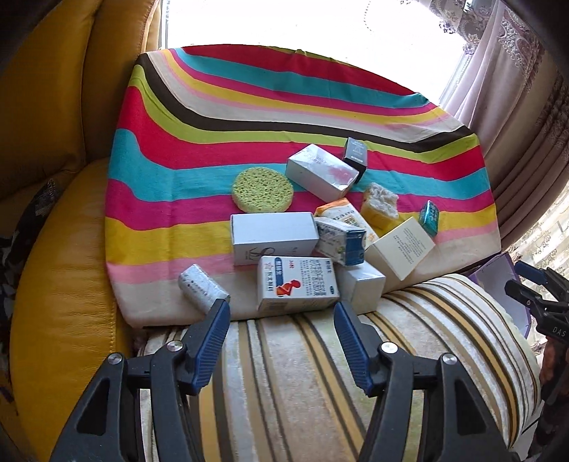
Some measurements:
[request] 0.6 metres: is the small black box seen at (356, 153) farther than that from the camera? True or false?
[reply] False
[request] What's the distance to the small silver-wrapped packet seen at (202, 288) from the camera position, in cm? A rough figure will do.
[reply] 17 centimetres
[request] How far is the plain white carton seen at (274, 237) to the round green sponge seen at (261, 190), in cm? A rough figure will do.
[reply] 9 centimetres
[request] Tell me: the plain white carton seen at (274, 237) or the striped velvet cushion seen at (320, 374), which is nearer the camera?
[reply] The striped velvet cushion
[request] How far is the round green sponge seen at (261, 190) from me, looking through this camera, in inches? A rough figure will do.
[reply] 11 inches
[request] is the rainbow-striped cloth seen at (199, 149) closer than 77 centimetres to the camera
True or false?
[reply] True
